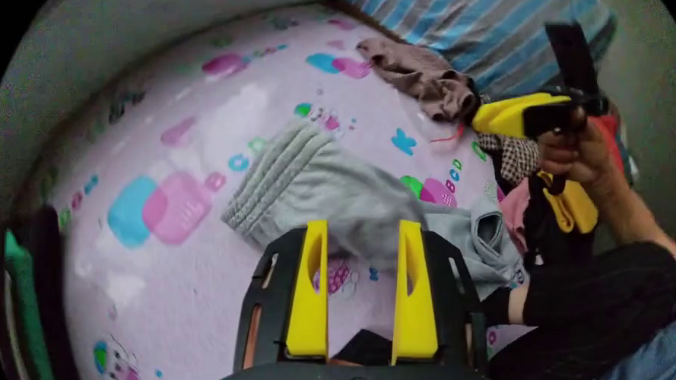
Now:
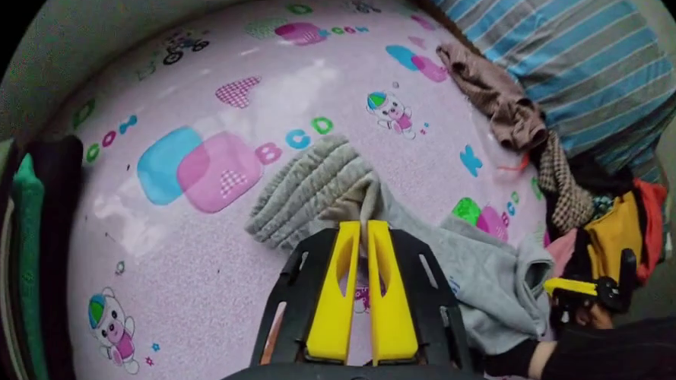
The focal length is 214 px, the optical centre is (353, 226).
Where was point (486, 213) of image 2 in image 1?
[428, 185]
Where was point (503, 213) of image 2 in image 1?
[446, 181]
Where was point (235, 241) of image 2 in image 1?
[204, 262]
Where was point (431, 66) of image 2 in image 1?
[352, 65]
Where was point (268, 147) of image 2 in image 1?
[214, 176]
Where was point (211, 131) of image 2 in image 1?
[163, 173]
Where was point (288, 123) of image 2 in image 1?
[228, 150]
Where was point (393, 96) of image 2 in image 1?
[318, 103]
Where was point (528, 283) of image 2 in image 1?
[484, 238]
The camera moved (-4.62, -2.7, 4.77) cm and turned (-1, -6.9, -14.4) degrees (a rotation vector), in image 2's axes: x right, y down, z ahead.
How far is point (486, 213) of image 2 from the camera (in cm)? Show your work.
Match in image 1: (428, 185)
Lens distortion: too large to triangulate
Depth ~ 51.2 cm
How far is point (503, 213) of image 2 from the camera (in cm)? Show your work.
Match in image 1: (446, 181)
Lens distortion: too large to triangulate
Depth ~ 54.3 cm
